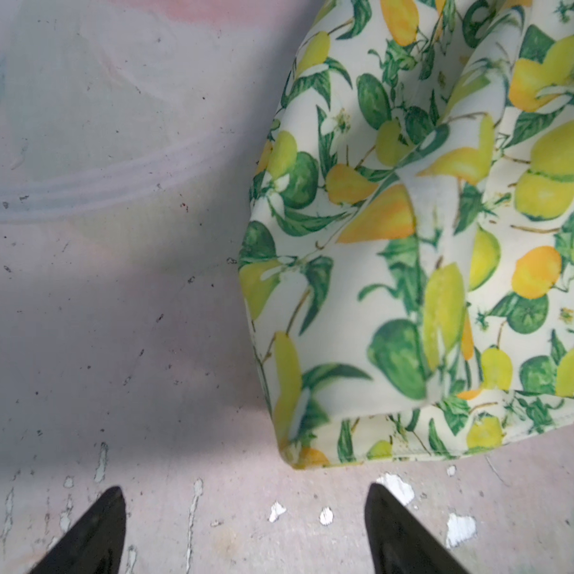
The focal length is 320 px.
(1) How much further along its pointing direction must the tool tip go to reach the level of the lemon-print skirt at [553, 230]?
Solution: 76 millimeters in the pointing direction.
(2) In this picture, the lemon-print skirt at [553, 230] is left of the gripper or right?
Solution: Pretty sure it's right.
